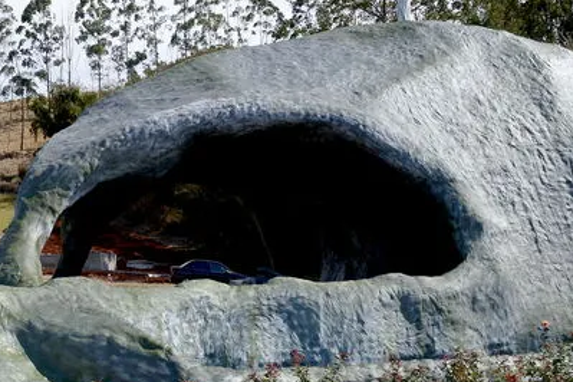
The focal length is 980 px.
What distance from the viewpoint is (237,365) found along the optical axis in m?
10.00

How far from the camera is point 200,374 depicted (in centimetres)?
963

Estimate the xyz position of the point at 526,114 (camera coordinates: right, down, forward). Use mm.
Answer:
(3112, -1020, 13322)

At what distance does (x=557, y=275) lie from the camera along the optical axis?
1231cm

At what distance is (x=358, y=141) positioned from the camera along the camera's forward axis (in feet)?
39.1

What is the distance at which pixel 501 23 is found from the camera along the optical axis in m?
40.7

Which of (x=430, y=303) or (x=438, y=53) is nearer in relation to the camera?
(x=430, y=303)

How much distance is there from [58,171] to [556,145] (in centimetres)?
648

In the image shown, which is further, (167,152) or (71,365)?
(167,152)

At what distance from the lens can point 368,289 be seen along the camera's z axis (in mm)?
10765

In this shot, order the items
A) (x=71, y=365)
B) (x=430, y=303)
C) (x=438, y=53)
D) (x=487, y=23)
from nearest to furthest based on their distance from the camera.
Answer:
(x=71, y=365)
(x=430, y=303)
(x=438, y=53)
(x=487, y=23)

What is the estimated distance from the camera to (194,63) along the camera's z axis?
41.3 ft

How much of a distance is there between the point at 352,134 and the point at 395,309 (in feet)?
7.39

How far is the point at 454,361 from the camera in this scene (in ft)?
34.1

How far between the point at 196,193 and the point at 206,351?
2651 cm

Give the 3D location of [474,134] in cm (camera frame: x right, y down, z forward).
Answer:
(236, -73, 1281)

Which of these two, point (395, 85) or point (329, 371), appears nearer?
point (329, 371)

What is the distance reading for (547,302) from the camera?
12.0 m

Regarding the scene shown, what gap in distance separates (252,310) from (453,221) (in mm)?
3016

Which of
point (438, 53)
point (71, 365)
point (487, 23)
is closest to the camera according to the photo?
point (71, 365)

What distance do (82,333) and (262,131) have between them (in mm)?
3638

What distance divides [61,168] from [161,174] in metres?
1.43

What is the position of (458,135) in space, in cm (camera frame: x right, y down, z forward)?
(214, -70, 1269)
